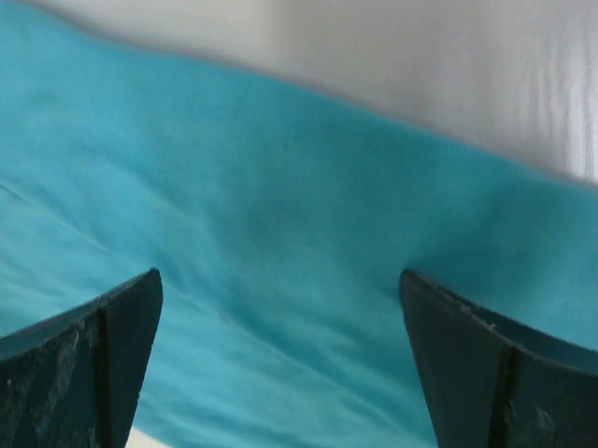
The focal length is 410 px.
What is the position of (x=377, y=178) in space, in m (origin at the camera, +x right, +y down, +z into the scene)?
(0.028, -0.016, 0.145)

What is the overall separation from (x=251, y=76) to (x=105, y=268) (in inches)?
5.27

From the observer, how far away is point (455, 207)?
13.8cm

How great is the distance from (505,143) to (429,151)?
0.076 ft

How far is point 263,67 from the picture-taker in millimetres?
150

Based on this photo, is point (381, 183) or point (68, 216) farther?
point (68, 216)

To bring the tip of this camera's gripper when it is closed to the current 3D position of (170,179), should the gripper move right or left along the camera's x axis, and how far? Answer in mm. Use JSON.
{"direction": "left", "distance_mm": 51}

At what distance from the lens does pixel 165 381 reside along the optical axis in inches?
8.78

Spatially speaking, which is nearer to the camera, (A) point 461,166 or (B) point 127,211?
(A) point 461,166

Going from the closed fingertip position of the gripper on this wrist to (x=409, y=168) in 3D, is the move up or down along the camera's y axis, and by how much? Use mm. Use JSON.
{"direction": "up", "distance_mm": 41}

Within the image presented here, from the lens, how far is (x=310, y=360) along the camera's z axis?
0.588 feet

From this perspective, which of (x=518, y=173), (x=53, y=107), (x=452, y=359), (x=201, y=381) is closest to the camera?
(x=452, y=359)

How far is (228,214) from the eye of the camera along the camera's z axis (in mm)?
174

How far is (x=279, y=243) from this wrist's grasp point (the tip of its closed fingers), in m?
0.03

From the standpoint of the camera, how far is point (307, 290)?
0.557 ft

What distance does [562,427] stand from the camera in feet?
0.21

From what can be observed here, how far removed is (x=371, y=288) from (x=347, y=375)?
0.144 feet

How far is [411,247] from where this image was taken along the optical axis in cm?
14.8

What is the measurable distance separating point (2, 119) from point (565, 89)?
248 millimetres

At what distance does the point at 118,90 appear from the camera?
0.576ft

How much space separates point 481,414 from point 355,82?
10.6 centimetres

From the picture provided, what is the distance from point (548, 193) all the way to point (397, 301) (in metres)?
0.06

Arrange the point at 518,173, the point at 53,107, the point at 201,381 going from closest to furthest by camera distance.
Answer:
the point at 518,173 < the point at 53,107 < the point at 201,381

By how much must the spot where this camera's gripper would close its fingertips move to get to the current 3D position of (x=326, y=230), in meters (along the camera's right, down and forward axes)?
(0.017, -0.019, 0.010)

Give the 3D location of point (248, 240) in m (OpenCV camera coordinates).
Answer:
(-0.022, 0.007, 0.175)

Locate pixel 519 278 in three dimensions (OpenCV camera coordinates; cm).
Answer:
(7.5, 1.9, 13.7)

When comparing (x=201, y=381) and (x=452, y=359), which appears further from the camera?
(x=201, y=381)
